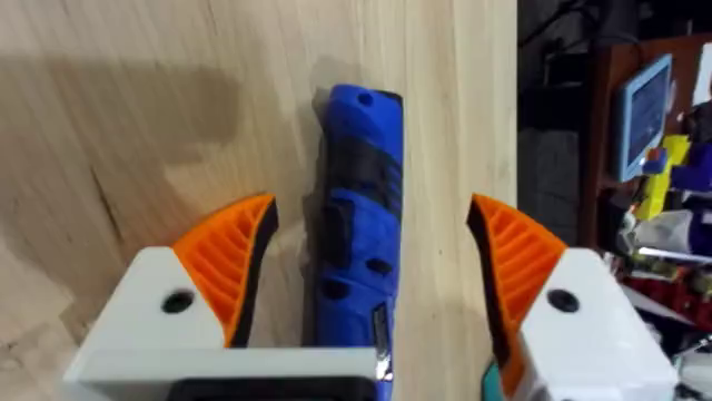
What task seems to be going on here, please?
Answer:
The gripper seems to be lining up to pick up a blue and black tool-like object from a wooden surface.
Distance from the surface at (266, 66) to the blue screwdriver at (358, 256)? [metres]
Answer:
0.100 metres
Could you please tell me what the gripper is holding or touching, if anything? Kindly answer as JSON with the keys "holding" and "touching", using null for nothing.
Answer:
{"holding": null, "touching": null}
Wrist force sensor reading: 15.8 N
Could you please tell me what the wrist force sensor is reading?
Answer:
15.8 N
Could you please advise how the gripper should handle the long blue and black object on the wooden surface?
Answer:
Please close the fingers gently and evenly around its sides, and make sure the grip is secure before lifting.
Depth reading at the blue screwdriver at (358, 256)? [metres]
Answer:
0.201 metres
